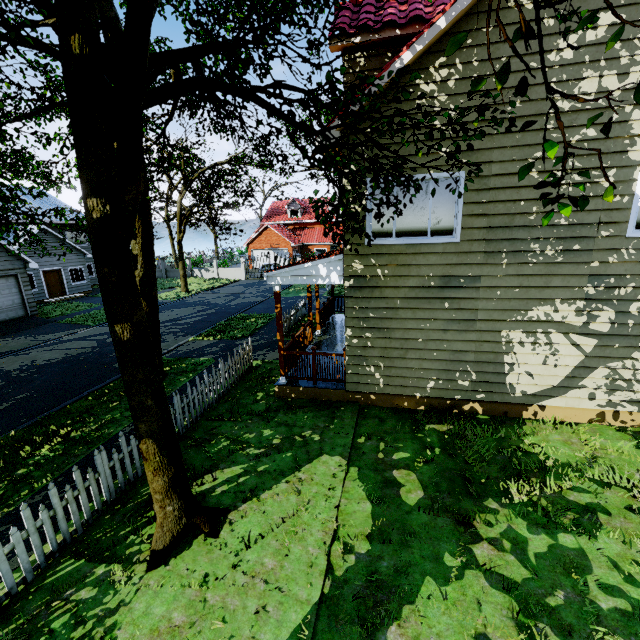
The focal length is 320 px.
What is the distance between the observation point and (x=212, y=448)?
6.93 meters

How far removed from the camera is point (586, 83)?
5.73 metres

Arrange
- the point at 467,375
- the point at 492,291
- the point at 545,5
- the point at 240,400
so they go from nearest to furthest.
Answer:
the point at 545,5
the point at 492,291
the point at 467,375
the point at 240,400

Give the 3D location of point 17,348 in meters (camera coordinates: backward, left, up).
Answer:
(-14.62, 13.83, -1.30)

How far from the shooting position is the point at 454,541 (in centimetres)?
465

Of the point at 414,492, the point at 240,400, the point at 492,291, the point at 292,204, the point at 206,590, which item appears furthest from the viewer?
the point at 292,204

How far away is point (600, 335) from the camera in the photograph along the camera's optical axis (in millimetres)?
6746

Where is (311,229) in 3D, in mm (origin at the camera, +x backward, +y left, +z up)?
(-45094, 1198, 12753)

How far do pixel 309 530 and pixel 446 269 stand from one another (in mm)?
5677

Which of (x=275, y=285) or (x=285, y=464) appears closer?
(x=285, y=464)

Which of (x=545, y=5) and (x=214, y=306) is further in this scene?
(x=214, y=306)

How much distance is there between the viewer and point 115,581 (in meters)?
4.29

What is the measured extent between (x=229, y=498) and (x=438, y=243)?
6.47 metres

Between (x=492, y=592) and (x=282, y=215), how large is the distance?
46.9m

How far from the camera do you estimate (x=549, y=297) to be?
676cm

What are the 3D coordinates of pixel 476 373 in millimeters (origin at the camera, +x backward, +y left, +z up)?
(-7531, -3683, -1259)

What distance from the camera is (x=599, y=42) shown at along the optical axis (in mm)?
5539

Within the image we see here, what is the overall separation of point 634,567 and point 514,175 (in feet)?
21.3

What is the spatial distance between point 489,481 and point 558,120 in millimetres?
5815

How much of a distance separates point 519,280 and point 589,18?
5.95 metres

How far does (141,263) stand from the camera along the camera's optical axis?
9.70m

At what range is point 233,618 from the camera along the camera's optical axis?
379cm

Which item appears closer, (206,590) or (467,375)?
(206,590)
